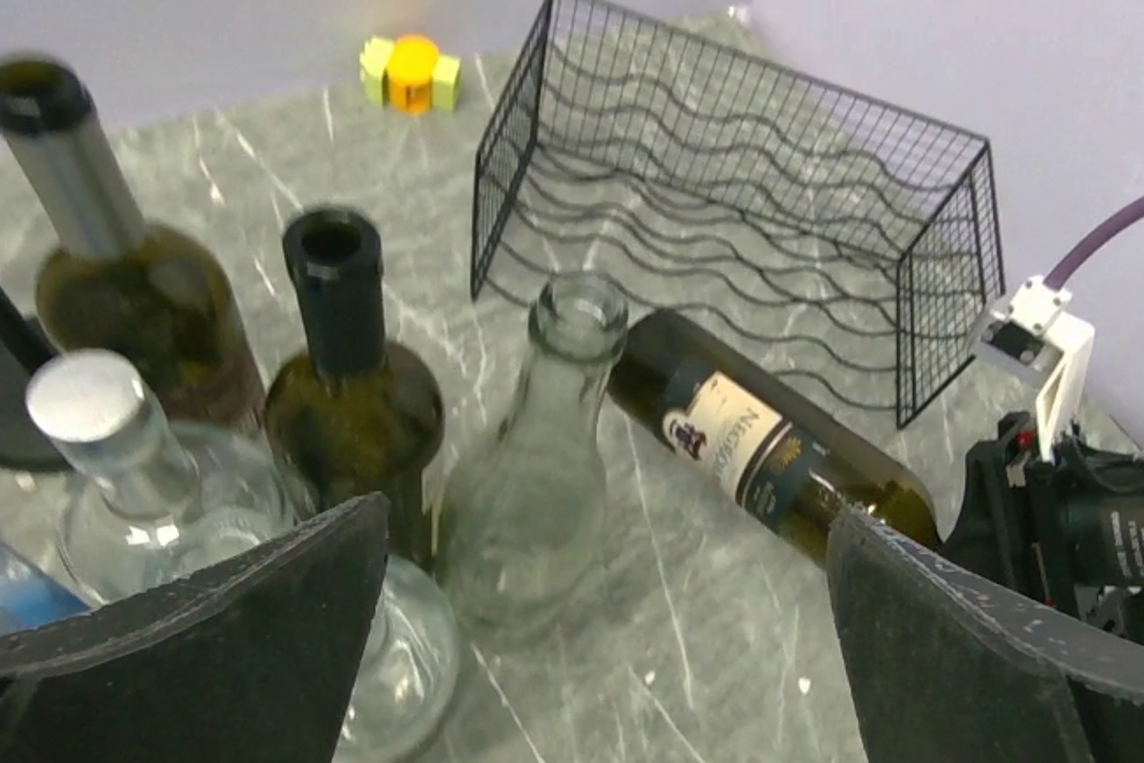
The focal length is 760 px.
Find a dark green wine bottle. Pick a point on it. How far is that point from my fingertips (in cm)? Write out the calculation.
Where the fingertips would meet: at (605, 515), depth ≈ 14.9 cm
Dark green wine bottle: at (351, 395), depth ≈ 29.4 cm
Ahead = object depth − fingertip depth = 29.4 − 14.9 = 14.5 cm
Right of the fingertips ≈ -10.4 cm
Down from the fingertips ≈ -2.9 cm
Distance = √(ahead² + right² + down²) = √(14.5² + (-10.4)² + (-2.9)²) = 18.1 cm
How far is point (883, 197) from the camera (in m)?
0.781
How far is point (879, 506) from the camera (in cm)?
39.9
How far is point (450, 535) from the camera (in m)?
0.374
